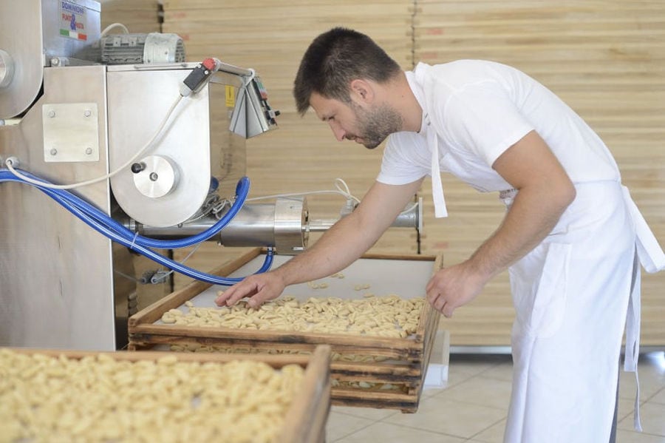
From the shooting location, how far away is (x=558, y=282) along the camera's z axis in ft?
6.02

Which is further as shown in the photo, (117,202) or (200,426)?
(117,202)

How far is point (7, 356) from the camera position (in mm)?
1251

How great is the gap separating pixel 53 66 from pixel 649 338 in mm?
3173

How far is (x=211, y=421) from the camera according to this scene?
980 millimetres

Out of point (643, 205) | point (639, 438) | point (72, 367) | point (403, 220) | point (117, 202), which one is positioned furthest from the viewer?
point (643, 205)

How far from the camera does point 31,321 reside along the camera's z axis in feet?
6.42

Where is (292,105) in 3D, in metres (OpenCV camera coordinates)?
(-0.20, -0.59, 3.88)

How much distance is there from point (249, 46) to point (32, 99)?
80.4 inches

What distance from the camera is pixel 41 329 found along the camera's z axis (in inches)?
76.9

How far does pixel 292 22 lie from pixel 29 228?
7.23 feet

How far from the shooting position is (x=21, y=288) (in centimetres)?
195

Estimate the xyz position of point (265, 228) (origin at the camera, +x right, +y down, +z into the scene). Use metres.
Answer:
(-0.18, 0.02, 2.07)

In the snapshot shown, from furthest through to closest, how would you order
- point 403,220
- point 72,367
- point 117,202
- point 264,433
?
point 403,220
point 117,202
point 72,367
point 264,433

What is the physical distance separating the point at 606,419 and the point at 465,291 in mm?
506

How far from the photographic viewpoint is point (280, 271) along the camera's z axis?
2.01 meters

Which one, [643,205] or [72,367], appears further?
[643,205]

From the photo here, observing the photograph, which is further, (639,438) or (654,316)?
(654,316)

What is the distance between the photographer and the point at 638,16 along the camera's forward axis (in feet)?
12.2

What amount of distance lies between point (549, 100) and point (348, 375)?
0.86 meters

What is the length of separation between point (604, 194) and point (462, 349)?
89.2 inches

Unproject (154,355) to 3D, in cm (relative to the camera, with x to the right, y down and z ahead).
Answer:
(-29, 22, 124)

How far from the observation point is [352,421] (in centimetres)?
346
